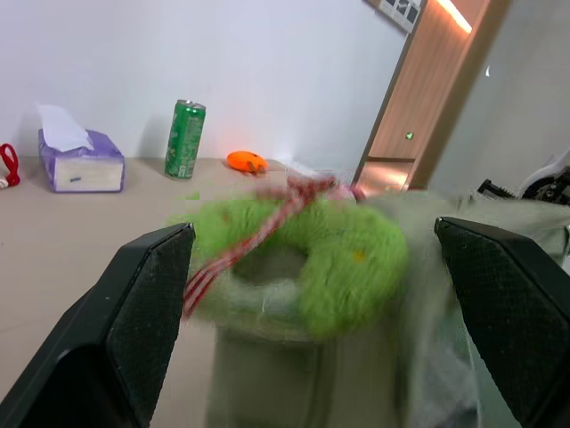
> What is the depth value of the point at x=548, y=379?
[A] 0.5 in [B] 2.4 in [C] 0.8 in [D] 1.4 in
[B]
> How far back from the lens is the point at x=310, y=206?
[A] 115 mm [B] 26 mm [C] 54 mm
[A]
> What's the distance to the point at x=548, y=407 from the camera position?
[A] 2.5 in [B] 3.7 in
[A]
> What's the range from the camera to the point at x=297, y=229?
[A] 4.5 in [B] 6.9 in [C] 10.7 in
[A]
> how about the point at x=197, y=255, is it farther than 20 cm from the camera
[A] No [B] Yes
[A]
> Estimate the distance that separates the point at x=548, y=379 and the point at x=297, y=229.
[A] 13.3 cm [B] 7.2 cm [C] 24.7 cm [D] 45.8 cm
[B]
